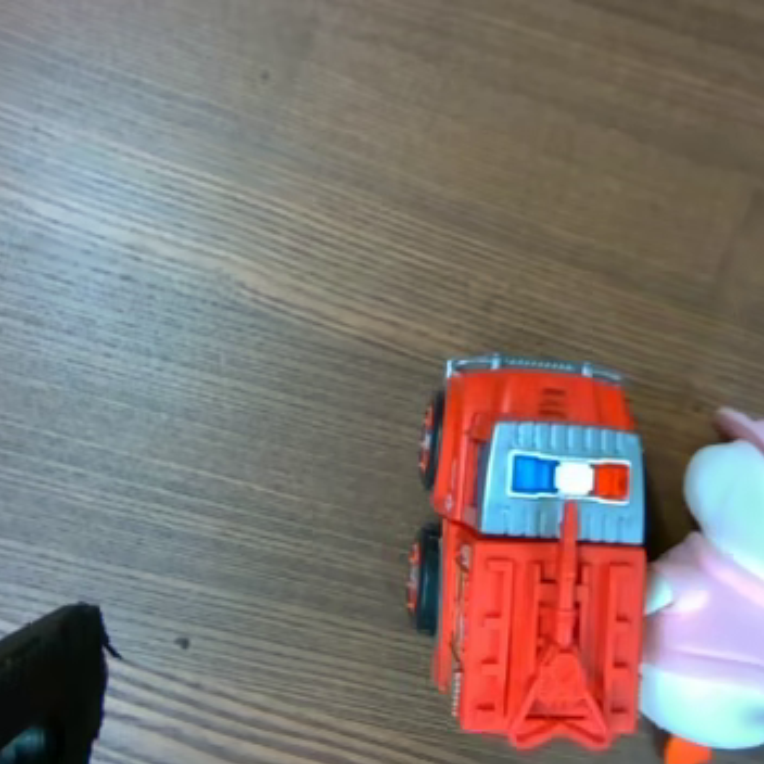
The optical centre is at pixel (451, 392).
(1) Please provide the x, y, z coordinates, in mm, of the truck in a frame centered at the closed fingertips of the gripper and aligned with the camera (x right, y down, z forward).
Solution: (20, 3, 75)
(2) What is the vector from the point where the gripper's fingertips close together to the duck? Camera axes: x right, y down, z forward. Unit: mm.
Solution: (91, 20, 110)
